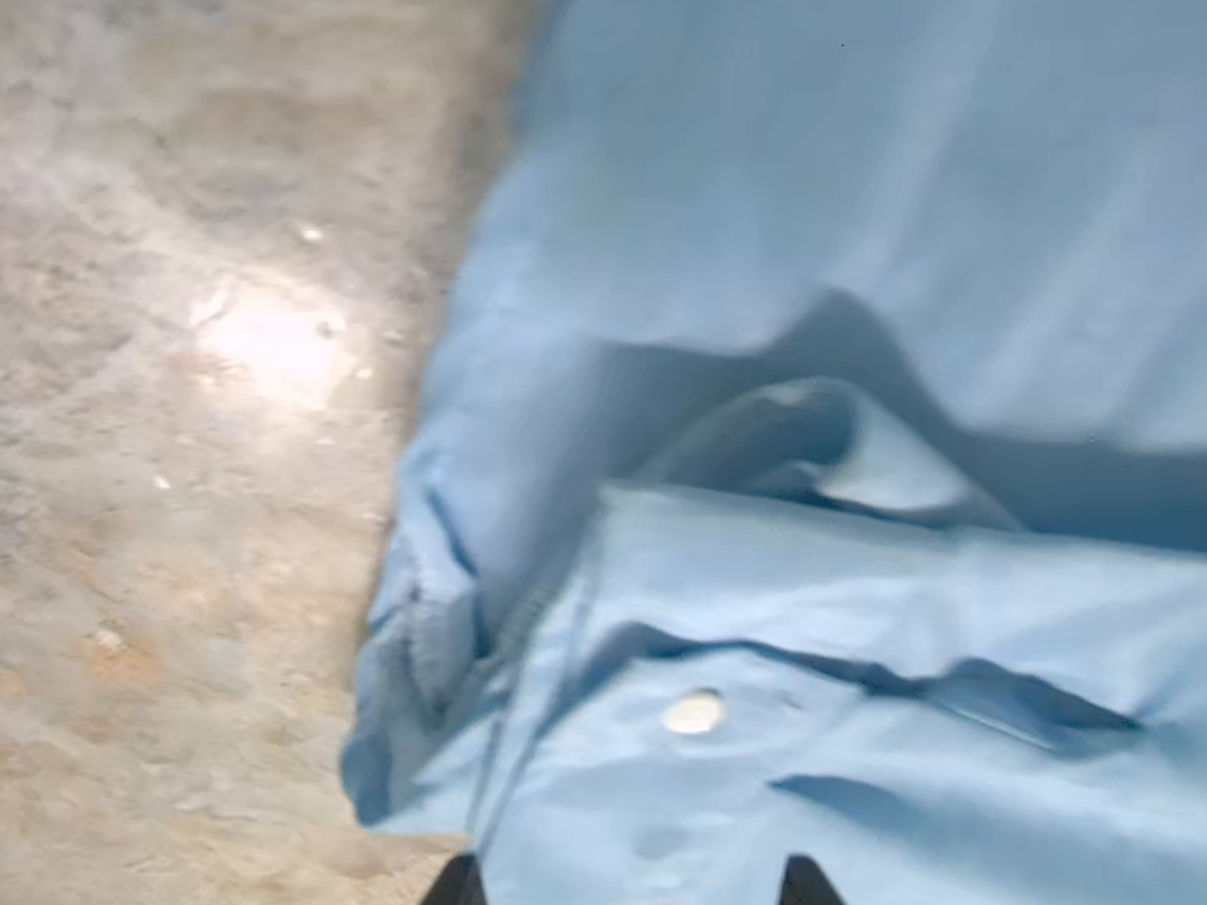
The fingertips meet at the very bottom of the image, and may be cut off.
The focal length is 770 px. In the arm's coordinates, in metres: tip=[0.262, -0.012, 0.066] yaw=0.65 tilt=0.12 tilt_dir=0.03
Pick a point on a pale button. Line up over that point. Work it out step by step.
Pale button: at (690, 715)
Spot straight below the gripper: (602, 664)
Error right in the image: about 0.016 m
Error up in the image: about -0.014 m
Image right, in the arm's axes = (cos(yaw), sin(yaw)) = (cos(0.65), sin(0.65)) = (0.796, 0.605)
Image up, in the arm's axes = (-sin(yaw), cos(yaw)) = (-0.605, 0.796)
Move = error right * image right + error up * image up = 0.016 * (0.796, 0.605) + (-0.014) * (-0.605, 0.796) = (0.021, -0.001) m
New position = tip + move = (0.262, -0.012) + (0.021, -0.001) = (0.283, -0.013) m
Length of the move = sqrt(0.021^2 + (-0.001)^2) = 0.021 m
Lined up before the move (within 0.02 m)? 0.021 >= 0.02, so no
